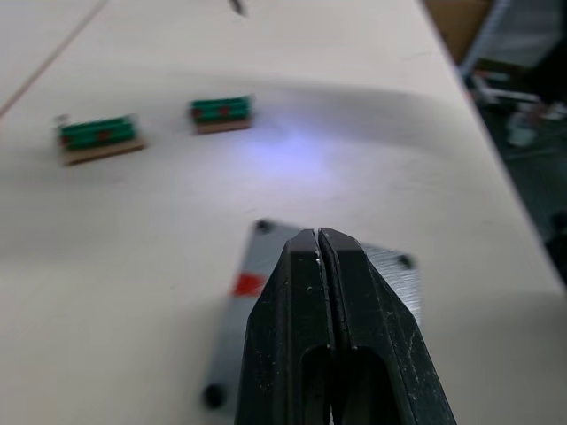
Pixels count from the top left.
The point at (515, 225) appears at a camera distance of 0.259 m.
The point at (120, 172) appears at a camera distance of 0.226 m.
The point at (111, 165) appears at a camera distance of 0.228 m.
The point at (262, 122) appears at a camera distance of 0.282 m.
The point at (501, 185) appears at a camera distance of 0.287 m.
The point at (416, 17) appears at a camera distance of 0.504 m.
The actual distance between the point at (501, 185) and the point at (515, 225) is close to 0.043 m.
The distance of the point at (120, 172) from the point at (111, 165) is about 0.009 m.
